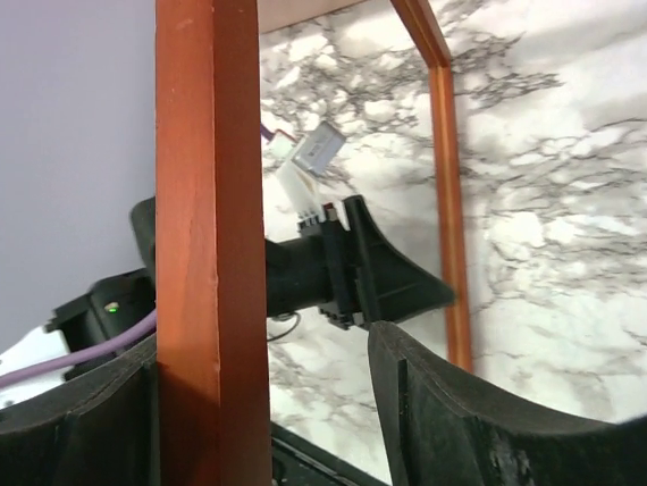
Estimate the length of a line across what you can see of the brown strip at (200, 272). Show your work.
Actual size ≈ 2.7 cm
Edges: (157, 274), (264, 270)
Apparent size = √((264 - 157)² + (274 - 270)²) = 107 px
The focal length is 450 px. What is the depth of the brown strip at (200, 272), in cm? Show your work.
Depth = focal length × actual size / apparent size = 450 × 2.7 / 107 = 11.4 cm
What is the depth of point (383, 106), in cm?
45.2
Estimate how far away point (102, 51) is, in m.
0.663
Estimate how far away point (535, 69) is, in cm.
35.8
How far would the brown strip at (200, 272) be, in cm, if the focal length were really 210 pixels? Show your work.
Depth = focal length × actual size / apparent size = 210 × 2.7 / 107 = 5.3 cm
